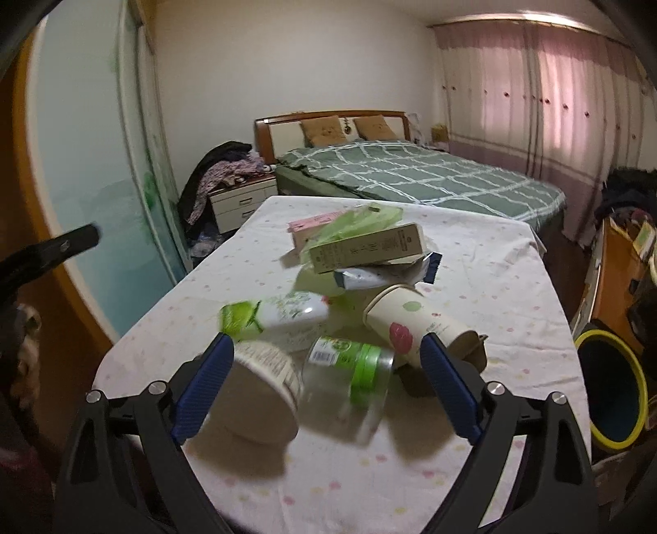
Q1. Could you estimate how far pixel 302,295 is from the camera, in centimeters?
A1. 25.3 centimeters

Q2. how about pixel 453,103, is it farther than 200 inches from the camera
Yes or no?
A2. no

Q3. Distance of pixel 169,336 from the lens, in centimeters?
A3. 27.7 centimeters

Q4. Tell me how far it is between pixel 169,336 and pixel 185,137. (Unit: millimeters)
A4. 2308 millimeters

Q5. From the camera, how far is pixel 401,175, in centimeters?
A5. 153.3 centimeters

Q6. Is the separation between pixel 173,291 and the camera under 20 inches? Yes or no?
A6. yes

